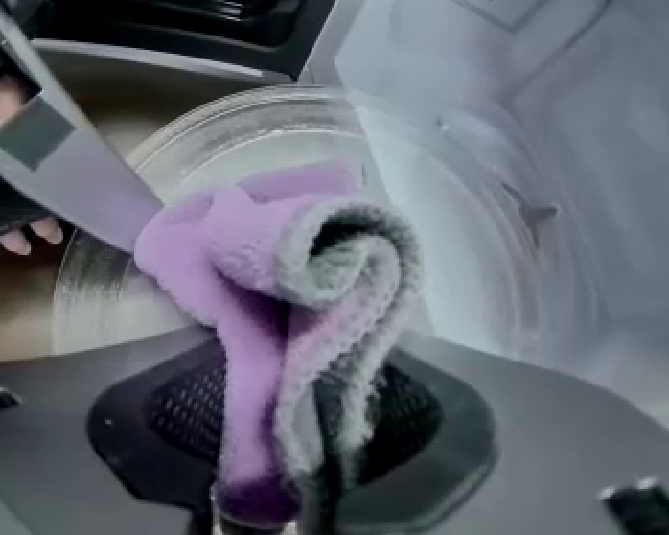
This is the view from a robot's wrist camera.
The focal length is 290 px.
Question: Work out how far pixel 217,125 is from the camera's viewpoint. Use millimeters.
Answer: About 132 mm.

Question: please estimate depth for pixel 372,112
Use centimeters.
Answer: About 16.1 cm.

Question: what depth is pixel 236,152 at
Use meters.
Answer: About 0.138 m.

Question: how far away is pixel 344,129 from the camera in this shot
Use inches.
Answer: About 6.1 in.

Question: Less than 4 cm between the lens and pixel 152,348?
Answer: No.

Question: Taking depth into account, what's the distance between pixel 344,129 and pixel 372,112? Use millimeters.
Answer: About 25 mm.

